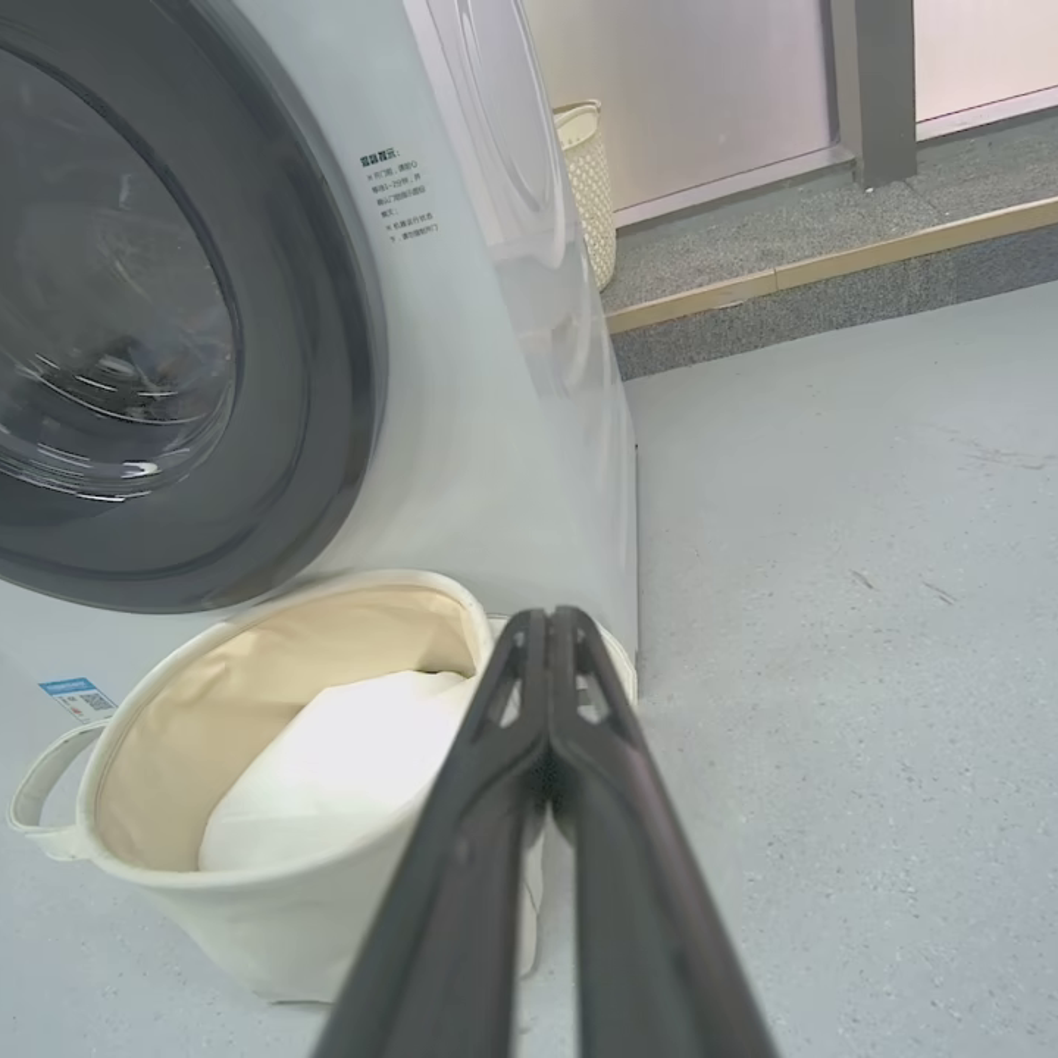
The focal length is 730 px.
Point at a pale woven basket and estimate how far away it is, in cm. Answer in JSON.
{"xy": [576, 119], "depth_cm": 99.3}
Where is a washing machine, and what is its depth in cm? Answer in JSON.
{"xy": [119, 266], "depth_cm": 47.3}
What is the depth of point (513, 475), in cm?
51.8
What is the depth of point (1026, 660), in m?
0.59
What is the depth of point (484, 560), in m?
0.57
